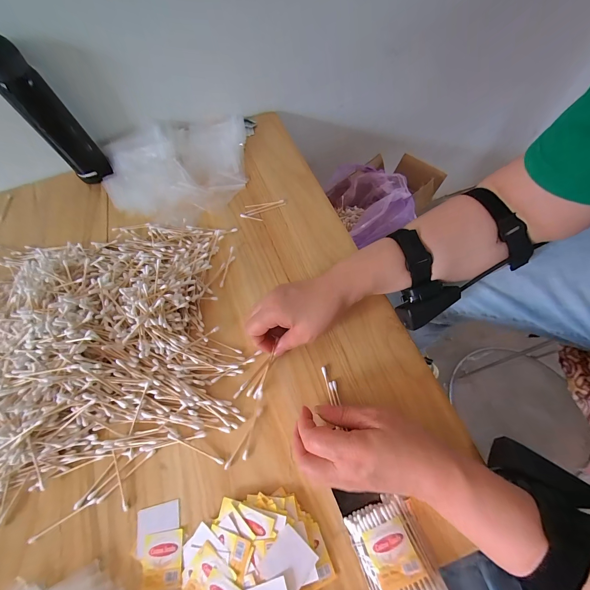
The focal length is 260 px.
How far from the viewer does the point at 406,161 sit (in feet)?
2.415

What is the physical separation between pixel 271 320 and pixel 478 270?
24.5cm

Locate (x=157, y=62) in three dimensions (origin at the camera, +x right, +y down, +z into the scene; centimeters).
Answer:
(-21.1, -35.6, 40.6)

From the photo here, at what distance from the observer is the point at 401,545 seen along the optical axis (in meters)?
0.237

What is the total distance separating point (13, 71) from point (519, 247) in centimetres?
70.4

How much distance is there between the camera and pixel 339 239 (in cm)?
42.0

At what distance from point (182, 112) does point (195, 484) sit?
63.9 centimetres

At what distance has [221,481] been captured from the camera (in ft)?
0.926

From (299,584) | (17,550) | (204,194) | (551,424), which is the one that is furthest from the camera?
(551,424)

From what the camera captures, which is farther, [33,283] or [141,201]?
[141,201]

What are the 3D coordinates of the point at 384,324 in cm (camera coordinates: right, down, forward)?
(11.7, 3.8, 34.4)

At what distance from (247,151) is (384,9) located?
318 mm

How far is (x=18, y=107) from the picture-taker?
418mm

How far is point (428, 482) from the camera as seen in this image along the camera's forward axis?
0.212 m

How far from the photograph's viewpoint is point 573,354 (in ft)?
1.318

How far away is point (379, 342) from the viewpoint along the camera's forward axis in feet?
1.086

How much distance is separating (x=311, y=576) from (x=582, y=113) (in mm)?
456

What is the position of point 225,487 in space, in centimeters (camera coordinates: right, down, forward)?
(-7.3, 20.3, 27.9)

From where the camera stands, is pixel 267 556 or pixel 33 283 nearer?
pixel 267 556

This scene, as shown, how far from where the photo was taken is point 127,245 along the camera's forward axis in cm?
43.7

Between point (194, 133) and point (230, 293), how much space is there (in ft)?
1.238

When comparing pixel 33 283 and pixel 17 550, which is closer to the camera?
pixel 17 550

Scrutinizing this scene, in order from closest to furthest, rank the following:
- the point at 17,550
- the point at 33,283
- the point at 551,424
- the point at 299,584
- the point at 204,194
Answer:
the point at 299,584, the point at 17,550, the point at 33,283, the point at 204,194, the point at 551,424
